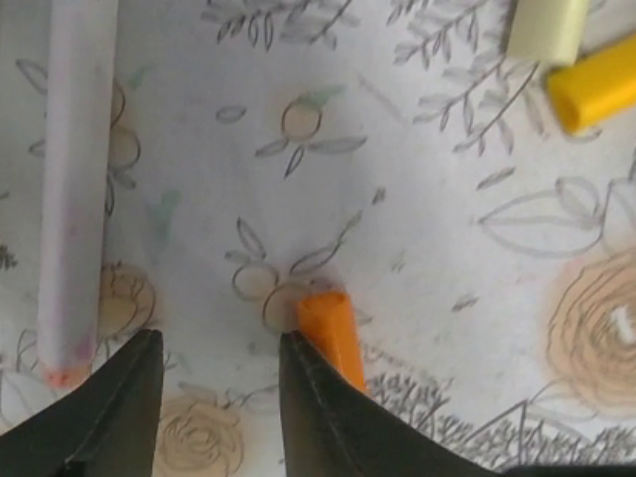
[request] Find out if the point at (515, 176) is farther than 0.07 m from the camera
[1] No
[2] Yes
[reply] 2
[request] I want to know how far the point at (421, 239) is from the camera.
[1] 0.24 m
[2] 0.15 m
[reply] 2
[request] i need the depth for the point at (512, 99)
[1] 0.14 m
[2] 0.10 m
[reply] 1
